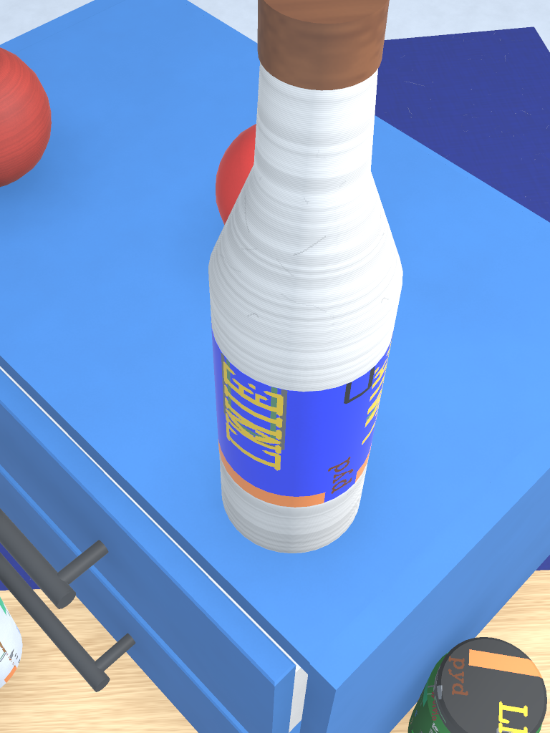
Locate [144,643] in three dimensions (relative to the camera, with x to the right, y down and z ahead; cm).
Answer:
(-7.6, 16.2, 52.5)

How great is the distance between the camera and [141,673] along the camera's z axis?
605 mm

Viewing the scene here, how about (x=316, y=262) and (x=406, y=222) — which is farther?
(x=406, y=222)

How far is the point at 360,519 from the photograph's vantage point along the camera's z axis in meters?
0.380

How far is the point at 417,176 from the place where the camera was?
0.510m

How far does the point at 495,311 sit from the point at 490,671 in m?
0.205

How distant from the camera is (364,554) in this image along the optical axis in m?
0.370

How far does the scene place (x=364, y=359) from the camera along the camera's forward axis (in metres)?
0.275

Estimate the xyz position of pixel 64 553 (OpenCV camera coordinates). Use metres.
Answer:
(-0.129, 0.115, 0.552)

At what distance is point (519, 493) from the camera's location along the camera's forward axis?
1.273 feet

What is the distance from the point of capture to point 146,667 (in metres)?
0.571

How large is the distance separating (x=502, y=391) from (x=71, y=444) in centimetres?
20.2

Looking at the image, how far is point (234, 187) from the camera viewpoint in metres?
0.427

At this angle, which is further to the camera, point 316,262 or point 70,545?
point 70,545

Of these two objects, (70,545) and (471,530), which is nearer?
(471,530)

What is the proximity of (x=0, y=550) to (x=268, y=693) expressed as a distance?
351 millimetres

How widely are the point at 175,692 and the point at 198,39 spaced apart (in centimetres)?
41.3
